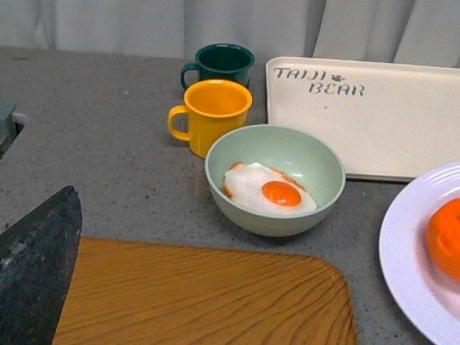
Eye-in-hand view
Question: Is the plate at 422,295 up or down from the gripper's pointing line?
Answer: Down

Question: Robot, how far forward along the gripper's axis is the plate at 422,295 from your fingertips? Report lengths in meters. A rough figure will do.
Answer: About 0.18 meters

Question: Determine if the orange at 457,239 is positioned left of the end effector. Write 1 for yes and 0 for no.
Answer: 0

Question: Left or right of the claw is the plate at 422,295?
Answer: Right

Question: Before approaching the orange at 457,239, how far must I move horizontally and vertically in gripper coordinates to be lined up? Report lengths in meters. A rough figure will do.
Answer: Right by 0.18 meters, then down by 0.23 meters

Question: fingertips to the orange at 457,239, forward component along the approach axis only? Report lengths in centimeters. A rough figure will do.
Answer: About 22 centimeters

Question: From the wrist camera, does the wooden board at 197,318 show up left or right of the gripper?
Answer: Left

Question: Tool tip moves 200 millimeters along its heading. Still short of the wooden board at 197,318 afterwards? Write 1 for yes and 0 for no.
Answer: 0

